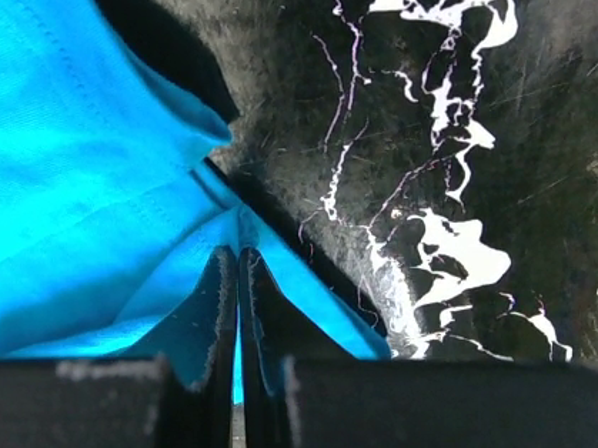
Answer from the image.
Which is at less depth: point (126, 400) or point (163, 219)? point (126, 400)
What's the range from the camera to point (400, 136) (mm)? 140
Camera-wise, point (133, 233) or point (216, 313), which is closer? point (216, 313)
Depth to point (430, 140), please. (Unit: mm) 141
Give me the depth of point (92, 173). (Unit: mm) 139
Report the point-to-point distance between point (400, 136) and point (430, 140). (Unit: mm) 7
